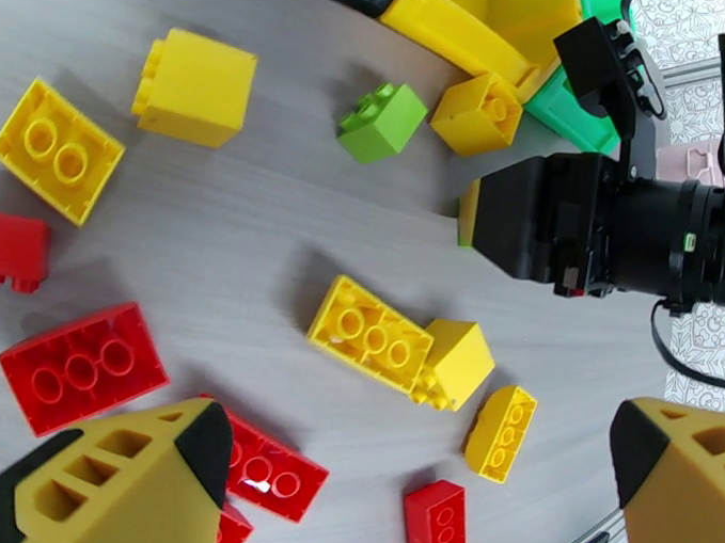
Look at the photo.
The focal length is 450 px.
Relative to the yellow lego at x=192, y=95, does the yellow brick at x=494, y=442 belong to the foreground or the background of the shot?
the background
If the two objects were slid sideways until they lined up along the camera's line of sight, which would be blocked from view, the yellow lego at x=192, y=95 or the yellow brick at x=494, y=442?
the yellow brick
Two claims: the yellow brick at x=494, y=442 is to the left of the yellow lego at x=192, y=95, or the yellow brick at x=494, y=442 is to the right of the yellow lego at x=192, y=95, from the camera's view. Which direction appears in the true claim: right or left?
right
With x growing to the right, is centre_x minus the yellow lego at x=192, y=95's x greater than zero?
yes
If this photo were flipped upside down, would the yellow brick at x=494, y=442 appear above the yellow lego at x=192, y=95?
yes
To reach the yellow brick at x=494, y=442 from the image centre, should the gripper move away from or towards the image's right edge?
towards
